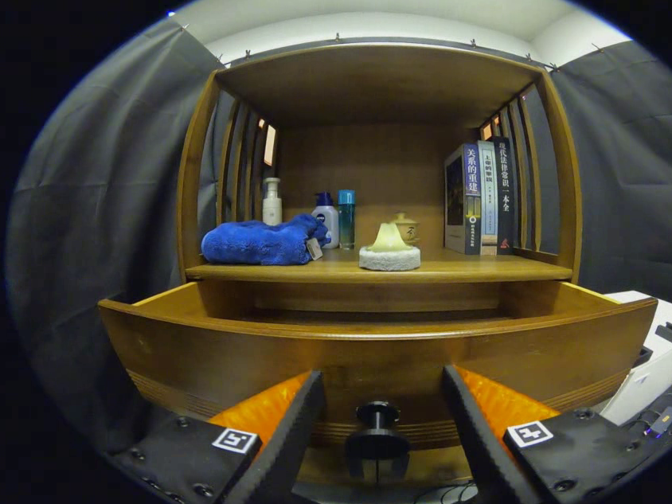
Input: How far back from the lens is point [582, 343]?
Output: 11.8 cm
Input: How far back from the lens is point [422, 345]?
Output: 13.7 cm
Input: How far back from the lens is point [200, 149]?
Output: 35.7 cm
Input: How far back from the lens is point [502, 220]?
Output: 43.9 cm
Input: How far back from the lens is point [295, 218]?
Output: 44.4 cm
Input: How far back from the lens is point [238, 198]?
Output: 51.6 cm
